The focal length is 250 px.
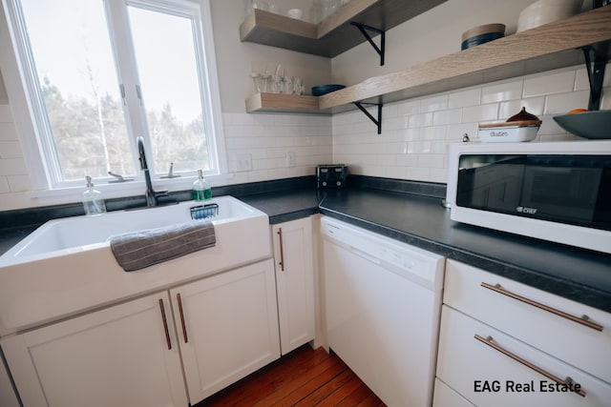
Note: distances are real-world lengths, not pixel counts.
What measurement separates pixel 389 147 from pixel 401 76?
1.80ft

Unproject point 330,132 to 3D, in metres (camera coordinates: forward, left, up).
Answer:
(2.05, -0.21, 0.59)

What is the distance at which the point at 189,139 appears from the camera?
159 centimetres

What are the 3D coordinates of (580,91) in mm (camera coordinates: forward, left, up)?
(897, -999, 408)

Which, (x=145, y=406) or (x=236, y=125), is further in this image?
(x=236, y=125)

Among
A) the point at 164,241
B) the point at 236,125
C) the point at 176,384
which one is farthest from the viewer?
the point at 236,125

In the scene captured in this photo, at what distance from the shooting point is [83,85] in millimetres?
1286

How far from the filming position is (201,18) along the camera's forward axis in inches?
57.5

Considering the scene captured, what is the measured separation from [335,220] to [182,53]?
4.52 ft

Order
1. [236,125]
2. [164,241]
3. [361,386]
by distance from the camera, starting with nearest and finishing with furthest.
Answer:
[164,241], [361,386], [236,125]

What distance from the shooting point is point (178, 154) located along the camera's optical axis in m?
1.57

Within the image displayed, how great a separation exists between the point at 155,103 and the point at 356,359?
1.82 meters

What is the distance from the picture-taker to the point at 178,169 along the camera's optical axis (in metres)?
1.58

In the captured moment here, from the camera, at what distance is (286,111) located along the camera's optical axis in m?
1.79

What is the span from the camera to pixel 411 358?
0.96 m

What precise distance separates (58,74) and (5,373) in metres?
1.29

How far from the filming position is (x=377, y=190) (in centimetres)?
171

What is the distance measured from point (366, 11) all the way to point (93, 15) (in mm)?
1399

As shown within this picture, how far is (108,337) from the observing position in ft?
3.03

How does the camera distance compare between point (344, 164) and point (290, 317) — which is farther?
point (344, 164)

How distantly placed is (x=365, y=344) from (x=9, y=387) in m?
1.31

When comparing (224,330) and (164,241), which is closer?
(164,241)

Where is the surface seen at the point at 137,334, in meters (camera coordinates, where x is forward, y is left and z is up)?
(0.98, 0.66, -0.52)
